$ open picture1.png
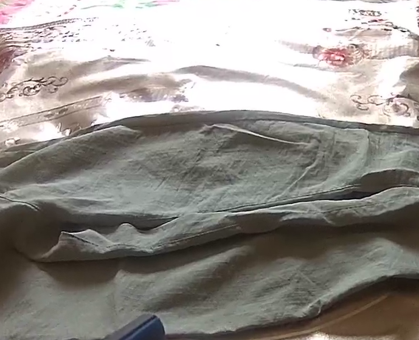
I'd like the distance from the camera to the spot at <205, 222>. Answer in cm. 44.8 centimetres
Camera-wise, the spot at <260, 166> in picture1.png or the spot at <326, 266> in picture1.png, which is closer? The spot at <326, 266> in picture1.png
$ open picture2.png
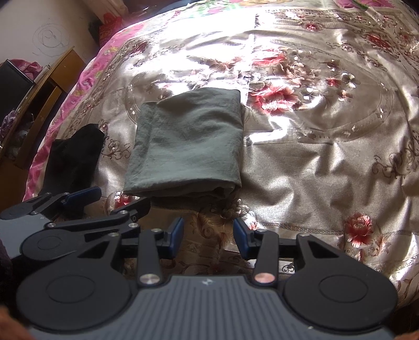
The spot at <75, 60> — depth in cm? 110.0 centimetres
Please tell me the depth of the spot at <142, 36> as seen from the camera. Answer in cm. 79.5 centimetres
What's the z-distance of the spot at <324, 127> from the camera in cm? 30.1 centimetres
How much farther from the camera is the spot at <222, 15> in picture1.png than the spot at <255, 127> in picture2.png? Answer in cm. 55.2 centimetres
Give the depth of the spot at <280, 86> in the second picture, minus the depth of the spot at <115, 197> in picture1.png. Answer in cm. -13.6 centimetres
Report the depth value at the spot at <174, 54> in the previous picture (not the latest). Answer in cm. 77.8 centimetres
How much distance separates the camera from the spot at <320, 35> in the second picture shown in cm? 43.2 centimetres
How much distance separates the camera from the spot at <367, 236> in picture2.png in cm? 20.4 centimetres
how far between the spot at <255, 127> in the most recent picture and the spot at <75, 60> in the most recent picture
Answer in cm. 162.8 centimetres
